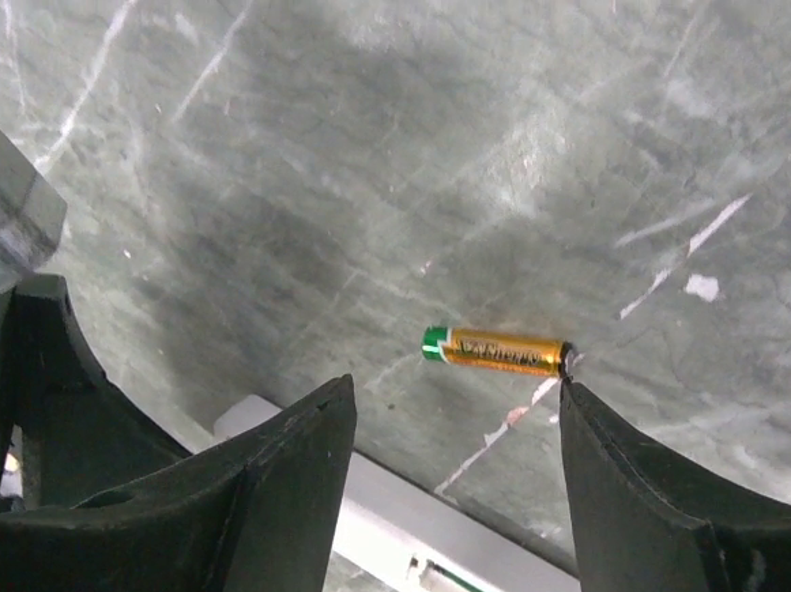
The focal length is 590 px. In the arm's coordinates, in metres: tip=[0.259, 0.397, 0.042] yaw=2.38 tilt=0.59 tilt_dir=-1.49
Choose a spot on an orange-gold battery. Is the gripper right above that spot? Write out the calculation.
Orange-gold battery: pixel (520, 354)
Where the gripper would land: (489, 355)
Error right in the picture ≈ 0.009 m
Error up in the picture ≈ 0.002 m
Picture right, in the arm's axes = (cos(yaw), sin(yaw)) = (cos(2.38), sin(2.38)) = (-0.724, 0.690)
Picture up, in the arm's axes = (-sin(yaw), cos(yaw)) = (-0.690, -0.724)
Move = error right × picture right + error up × picture up = 0.009 × (-0.724, 0.690) + 0.002 × (-0.690, -0.724) = (-0.008, 0.005) m
Target = tip + move = (0.259, 0.397) + (-0.008, 0.005) = (0.251, 0.402) m
Length of the move = √((-0.008)² + 0.005²) = 0.009 m
Lined up (within 0.02 m)? 0.009 < 0.02, so yes
